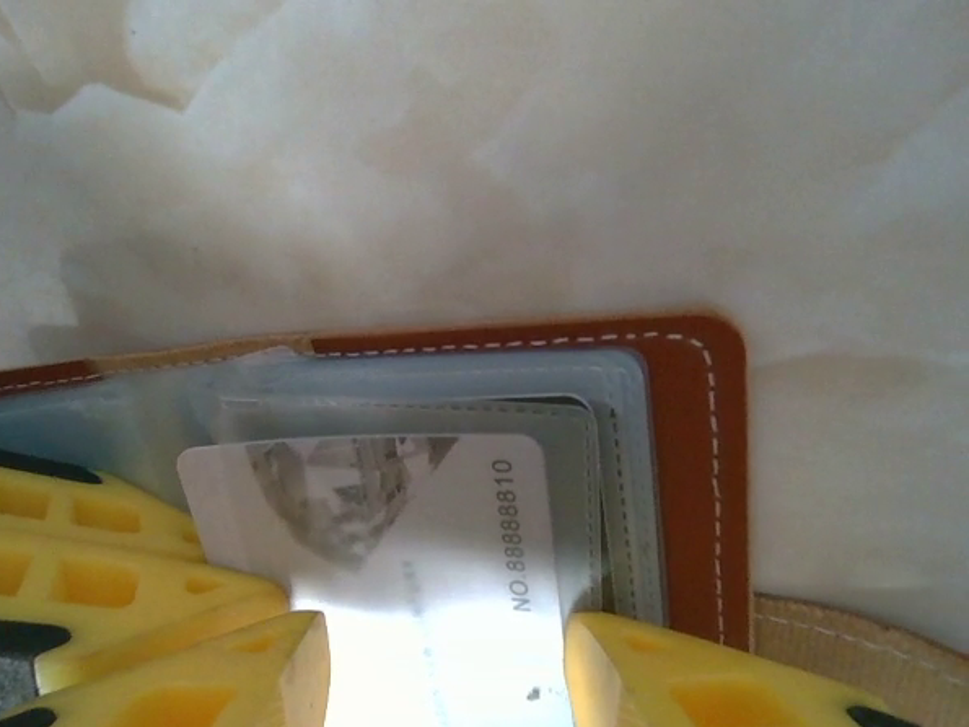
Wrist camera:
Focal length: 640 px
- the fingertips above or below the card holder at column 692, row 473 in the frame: Below.
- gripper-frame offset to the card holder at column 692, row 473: Right: 3.0 cm / up: 2.9 cm / back: 0.0 cm.
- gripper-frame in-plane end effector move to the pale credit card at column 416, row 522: Left: 0.5 cm / up: 1.6 cm.
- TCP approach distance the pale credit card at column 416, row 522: 0.6 cm.
